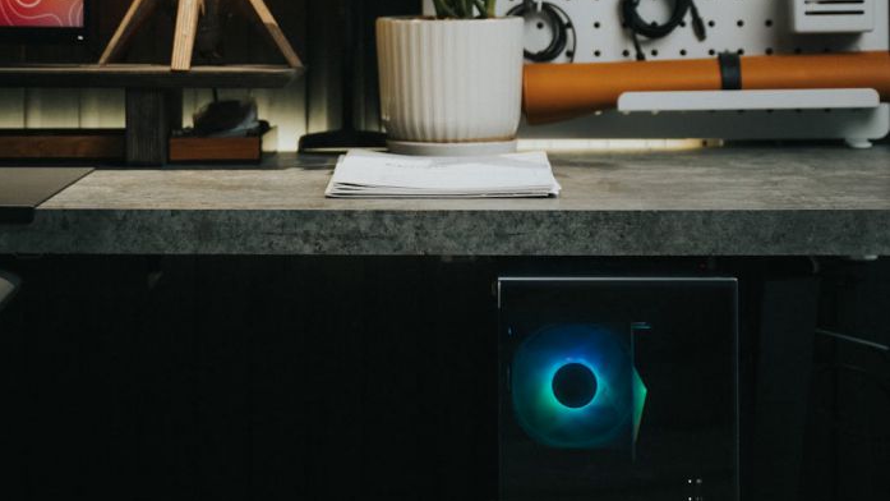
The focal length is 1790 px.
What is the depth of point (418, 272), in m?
3.015
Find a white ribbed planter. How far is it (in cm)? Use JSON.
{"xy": [451, 78], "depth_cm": 253.6}
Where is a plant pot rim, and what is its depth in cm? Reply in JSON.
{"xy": [447, 19], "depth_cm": 252.4}
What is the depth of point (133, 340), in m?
3.042
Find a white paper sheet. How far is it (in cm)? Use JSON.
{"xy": [443, 175], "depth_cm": 234.3}
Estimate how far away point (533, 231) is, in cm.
213.8
